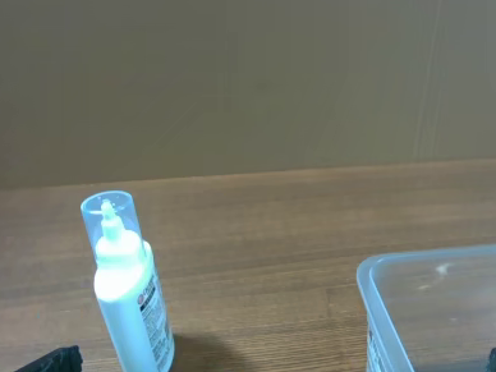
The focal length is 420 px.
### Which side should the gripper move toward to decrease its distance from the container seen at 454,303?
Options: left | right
right

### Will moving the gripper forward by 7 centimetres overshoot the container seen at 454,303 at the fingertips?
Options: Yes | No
No

